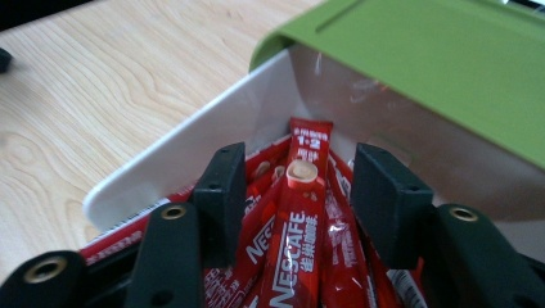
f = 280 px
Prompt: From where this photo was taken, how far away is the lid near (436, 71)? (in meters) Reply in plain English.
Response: The lid near (436, 71) lies at roughly 0.122 m from the camera.

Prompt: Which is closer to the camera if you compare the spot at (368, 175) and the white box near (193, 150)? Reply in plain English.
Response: Checking the spot at (368, 175) against the white box near (193, 150), the one with less depth is the spot at (368, 175).

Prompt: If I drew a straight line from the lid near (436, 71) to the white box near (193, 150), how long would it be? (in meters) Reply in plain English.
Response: The real-world distance between the lid near (436, 71) and the white box near (193, 150) is approximately 0.111 m.

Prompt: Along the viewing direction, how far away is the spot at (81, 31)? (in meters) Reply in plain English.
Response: The spot at (81, 31) has a depth from the camera of 0.328 m.

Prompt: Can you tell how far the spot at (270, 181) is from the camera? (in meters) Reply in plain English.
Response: The depth of the spot at (270, 181) is 0.152 m.

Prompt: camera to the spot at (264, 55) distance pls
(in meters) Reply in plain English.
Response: Measured from the camera, the spot at (264, 55) is 0.129 m away.

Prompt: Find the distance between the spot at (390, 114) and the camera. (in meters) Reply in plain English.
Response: The spot at (390, 114) lies at roughly 0.146 m from the camera.

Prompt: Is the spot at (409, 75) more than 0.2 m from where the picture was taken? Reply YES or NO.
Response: NO

